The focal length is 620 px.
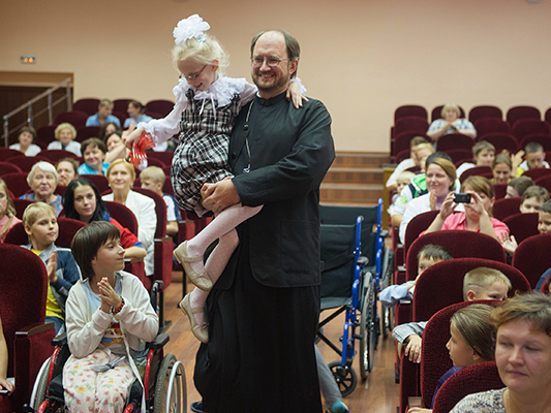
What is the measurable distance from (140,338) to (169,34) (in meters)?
9.68

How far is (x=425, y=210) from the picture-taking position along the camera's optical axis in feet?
12.4

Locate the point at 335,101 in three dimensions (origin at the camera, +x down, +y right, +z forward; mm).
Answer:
(-1813, 1036, 10743)

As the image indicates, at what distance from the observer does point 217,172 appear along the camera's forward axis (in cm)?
172

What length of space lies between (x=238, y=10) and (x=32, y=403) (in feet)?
31.7

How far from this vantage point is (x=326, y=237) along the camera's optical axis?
357cm

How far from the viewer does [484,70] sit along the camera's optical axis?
34.4 ft

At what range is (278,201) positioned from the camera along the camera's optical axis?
1.69 m

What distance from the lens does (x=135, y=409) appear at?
2.17 metres

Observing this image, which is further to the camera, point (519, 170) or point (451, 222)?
point (519, 170)

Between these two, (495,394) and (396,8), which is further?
(396,8)

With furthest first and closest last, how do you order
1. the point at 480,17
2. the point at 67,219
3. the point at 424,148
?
the point at 480,17 → the point at 424,148 → the point at 67,219

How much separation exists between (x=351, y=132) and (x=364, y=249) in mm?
7096

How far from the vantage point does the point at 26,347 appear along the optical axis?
2286 millimetres

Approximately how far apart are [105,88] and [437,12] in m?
5.94

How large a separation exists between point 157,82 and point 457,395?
10.3 m

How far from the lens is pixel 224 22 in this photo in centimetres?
1091

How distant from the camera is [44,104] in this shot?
37.8ft

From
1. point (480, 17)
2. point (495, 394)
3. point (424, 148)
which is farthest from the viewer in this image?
point (480, 17)

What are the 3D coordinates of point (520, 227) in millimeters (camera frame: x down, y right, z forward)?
(126, 1457, 3659)

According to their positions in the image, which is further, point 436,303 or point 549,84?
point 549,84

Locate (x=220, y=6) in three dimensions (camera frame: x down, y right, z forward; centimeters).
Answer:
(-350, -96, 1095)

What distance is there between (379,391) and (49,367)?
65.2 inches
